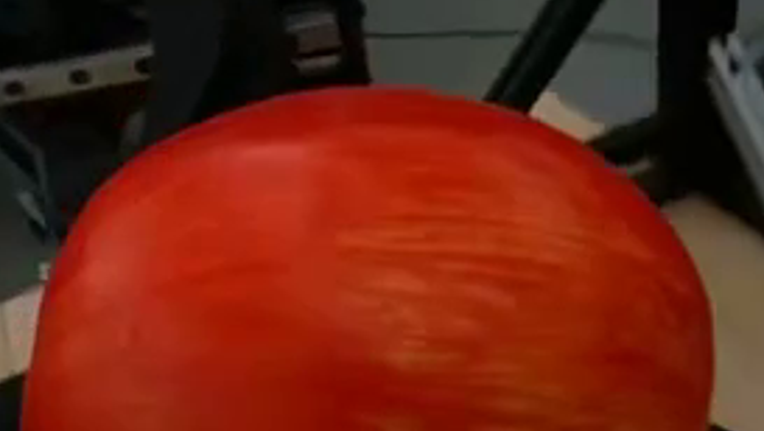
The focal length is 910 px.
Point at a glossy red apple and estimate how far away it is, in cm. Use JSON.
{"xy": [365, 415], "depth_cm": 6.5}
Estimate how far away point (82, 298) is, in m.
0.08
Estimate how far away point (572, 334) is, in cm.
6.7
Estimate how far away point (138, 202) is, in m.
0.08
